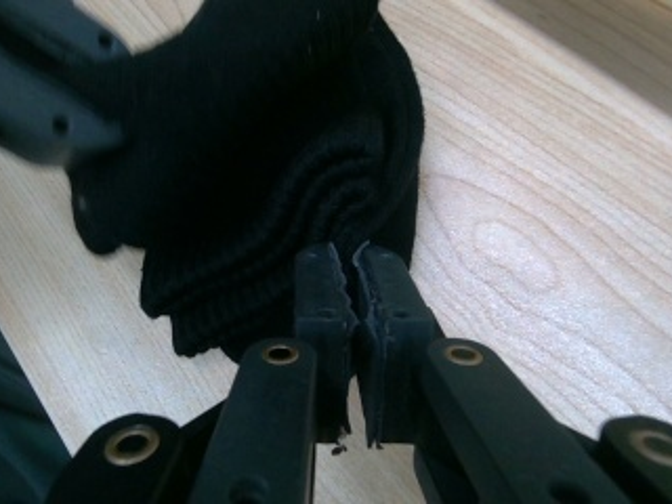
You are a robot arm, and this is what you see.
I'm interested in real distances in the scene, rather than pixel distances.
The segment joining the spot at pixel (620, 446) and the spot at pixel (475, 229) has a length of 7.8 centimetres.
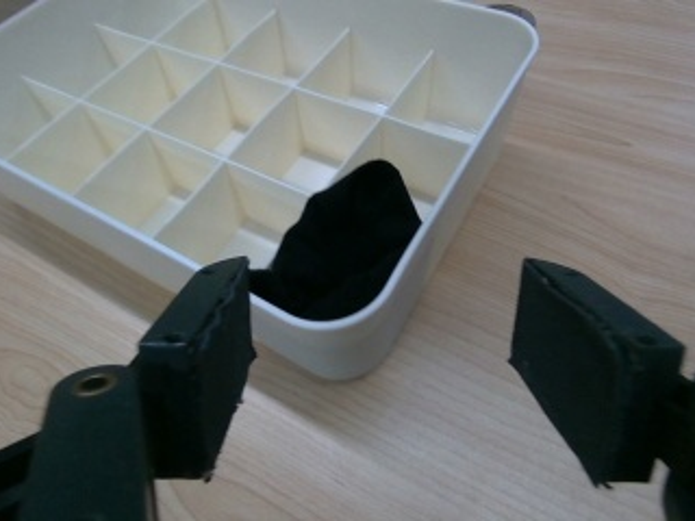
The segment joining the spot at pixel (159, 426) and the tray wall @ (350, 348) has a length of 11.4 centimetres.
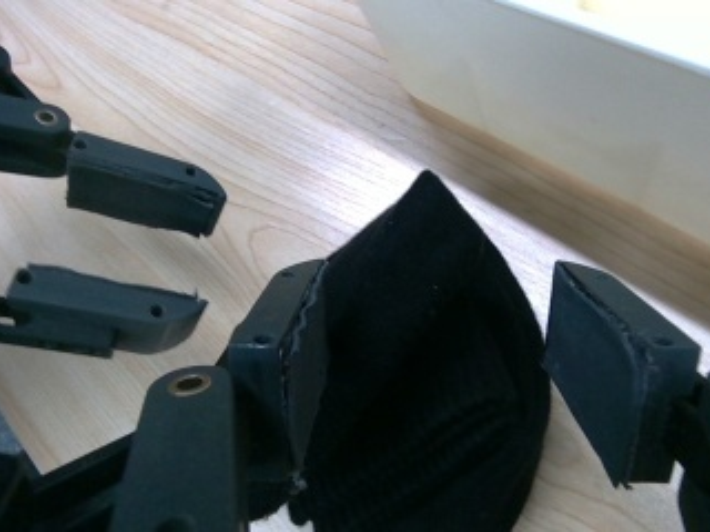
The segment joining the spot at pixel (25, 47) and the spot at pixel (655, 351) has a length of 37.3 centimetres.
